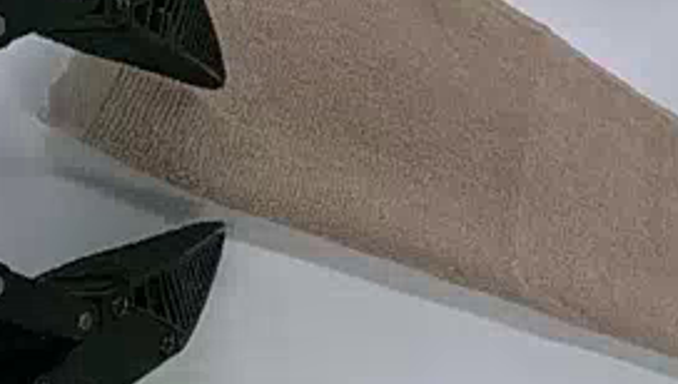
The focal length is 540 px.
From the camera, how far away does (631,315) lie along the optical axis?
297 mm

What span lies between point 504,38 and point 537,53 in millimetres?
24

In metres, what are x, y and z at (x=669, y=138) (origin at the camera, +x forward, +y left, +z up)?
(0.337, -0.223, 0.036)

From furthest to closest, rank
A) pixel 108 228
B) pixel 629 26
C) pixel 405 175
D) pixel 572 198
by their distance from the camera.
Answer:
1. pixel 629 26
2. pixel 572 198
3. pixel 405 175
4. pixel 108 228

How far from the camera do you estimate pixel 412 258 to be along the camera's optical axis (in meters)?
0.246

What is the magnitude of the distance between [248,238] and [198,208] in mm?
22

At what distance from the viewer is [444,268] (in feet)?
0.828

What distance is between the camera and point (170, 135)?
0.212 m

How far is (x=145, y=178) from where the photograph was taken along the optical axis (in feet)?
0.683

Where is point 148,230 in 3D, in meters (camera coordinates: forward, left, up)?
(0.205, 0.067, -0.013)

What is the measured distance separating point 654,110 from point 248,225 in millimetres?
281

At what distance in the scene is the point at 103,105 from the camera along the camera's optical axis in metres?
0.206

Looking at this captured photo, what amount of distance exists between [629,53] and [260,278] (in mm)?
303

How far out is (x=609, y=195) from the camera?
30.7cm

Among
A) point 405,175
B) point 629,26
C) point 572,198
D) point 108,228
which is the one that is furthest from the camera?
point 629,26

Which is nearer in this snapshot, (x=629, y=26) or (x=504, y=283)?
(x=504, y=283)

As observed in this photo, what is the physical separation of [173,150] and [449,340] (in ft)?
0.472

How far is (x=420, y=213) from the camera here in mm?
250

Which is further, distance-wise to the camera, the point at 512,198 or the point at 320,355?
the point at 512,198

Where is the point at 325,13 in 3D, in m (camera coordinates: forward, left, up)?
(0.248, 0.006, 0.083)

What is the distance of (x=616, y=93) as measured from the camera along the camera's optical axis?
323 millimetres

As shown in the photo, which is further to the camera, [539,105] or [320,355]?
[539,105]

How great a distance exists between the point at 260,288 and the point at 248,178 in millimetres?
43
